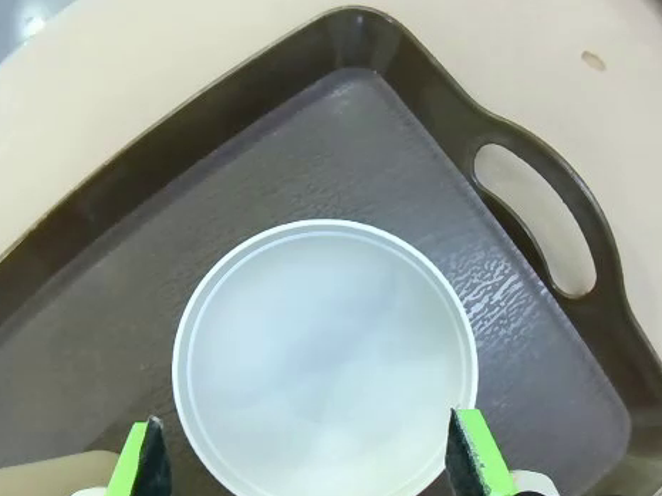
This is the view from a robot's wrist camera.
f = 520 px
[request] What's the z-distance of the white bowl near 324,358 from the camera? A rough figure will do.
[reply] 0.22 m.
[request] What is the distance between the spot at 659,84 and the white bowl near 324,358, measured point to point? A rough figure will do.
[reply] 0.25 m.
[request] What distance is the spot at 568,51 from the camera at? A rough figure will do.
[reply] 0.26 m.
[request] Depth-wise, the spot at 260,353 or the spot at 659,84: which comes first?
[reply] The spot at 260,353.
[request] Work out how far the spot at 422,317 is from the spot at 641,378. A rough figure will do.
[reply] 0.12 m.
[request] The spot at 456,356 further away than the spot at 311,24?
[reply] No.
[request] So how far away from us is the spot at 422,317 in this picture? A rough figure will do.
[reply] 0.20 m.
